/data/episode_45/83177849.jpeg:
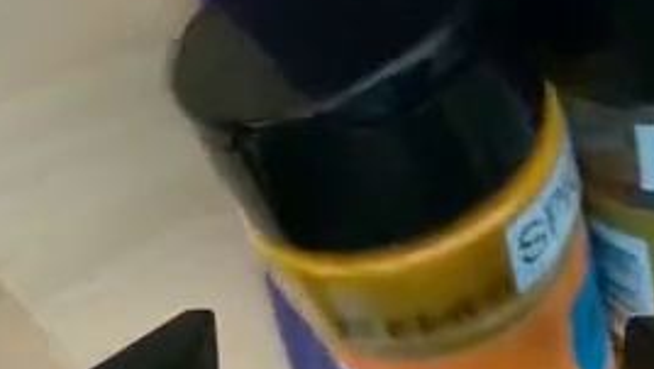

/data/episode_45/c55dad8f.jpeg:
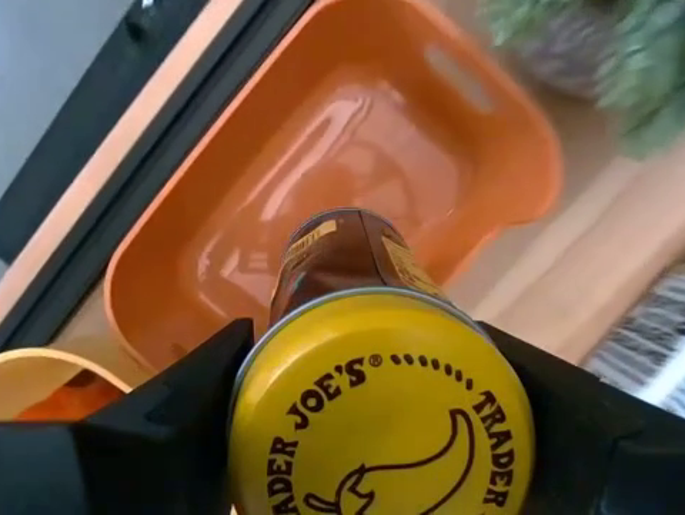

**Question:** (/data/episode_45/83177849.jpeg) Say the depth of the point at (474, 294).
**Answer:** Looks like 9.9 centimeters.

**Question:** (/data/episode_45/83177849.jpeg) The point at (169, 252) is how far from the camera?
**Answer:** Its depth is about 15.2 centimeters.

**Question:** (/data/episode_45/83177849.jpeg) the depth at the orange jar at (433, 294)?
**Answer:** Maybe 9.7 centimeters.

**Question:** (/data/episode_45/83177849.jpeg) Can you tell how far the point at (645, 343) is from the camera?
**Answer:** Somewhere near 9.8 centimeters.

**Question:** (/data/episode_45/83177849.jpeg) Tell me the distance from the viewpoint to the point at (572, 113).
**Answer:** Maybe 10.4 centimeters.

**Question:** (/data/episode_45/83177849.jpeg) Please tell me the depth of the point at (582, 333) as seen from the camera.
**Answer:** It's 11.7 centimeters away.

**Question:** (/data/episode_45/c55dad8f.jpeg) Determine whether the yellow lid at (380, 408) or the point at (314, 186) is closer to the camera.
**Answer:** Closer: the yellow lid at (380, 408)

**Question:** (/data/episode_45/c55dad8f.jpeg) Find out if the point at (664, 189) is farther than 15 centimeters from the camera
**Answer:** Yep

